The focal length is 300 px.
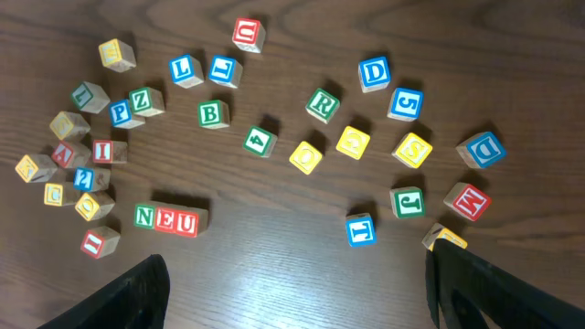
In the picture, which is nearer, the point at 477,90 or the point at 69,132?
the point at 477,90

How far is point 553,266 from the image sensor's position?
0.33m

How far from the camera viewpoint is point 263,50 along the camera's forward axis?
38.9 centimetres

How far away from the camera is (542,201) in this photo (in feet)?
1.08

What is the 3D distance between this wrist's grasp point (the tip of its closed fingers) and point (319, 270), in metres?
0.30

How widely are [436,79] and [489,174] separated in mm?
125

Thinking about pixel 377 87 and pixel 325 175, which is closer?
pixel 377 87

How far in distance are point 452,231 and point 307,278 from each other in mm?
180

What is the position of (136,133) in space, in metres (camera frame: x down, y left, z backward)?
(-0.042, 0.219, -0.422)

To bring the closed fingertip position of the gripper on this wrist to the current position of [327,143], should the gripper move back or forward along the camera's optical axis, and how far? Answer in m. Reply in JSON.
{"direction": "forward", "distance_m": 0.279}

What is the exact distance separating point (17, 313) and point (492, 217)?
0.69 metres

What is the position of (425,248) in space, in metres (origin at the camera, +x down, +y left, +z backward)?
(0.102, -0.163, -0.353)

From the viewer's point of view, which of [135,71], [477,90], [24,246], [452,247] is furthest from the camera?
[24,246]

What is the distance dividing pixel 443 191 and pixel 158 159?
0.38m

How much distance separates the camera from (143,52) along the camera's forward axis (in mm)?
421

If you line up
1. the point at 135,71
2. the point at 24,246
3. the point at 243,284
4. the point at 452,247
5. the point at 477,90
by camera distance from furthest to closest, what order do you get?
1. the point at 24,246
2. the point at 135,71
3. the point at 243,284
4. the point at 477,90
5. the point at 452,247

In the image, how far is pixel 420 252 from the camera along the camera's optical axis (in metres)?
0.35

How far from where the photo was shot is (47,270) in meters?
0.45

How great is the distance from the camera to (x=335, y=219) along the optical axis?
0.37 meters

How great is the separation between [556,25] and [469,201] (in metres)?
0.22

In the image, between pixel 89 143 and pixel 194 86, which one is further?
pixel 89 143

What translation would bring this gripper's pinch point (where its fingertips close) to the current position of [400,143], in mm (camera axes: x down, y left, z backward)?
(-58, -126, -240)

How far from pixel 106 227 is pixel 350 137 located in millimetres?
371

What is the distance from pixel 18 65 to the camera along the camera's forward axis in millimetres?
459

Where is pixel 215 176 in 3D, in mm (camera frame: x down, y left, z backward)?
(19, 100, -401)

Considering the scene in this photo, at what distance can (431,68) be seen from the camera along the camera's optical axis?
0.35 m

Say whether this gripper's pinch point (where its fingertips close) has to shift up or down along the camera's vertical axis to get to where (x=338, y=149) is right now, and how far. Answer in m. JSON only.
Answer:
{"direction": "up", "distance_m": 0.051}
